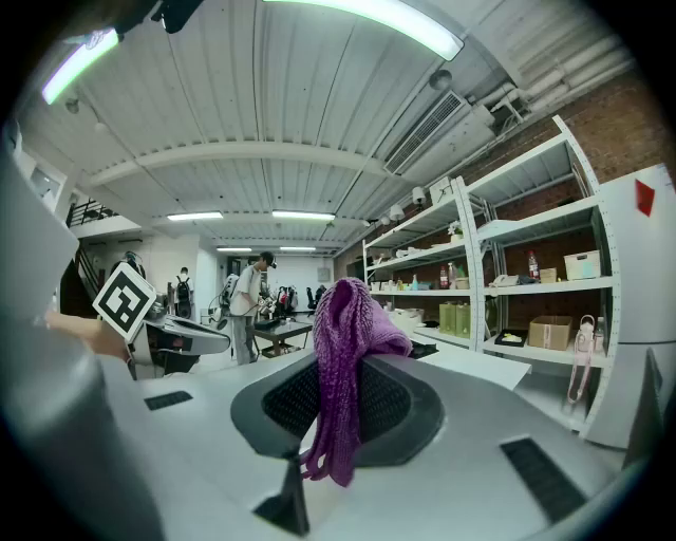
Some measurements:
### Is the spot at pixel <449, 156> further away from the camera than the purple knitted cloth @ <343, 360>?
Yep.

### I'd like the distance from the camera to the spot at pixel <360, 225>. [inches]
167 in.

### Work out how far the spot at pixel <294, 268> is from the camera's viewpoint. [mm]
5900 mm.

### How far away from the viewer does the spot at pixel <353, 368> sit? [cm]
9 cm.

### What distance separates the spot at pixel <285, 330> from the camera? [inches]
66 in.

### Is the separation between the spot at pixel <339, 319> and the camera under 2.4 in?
Nope.

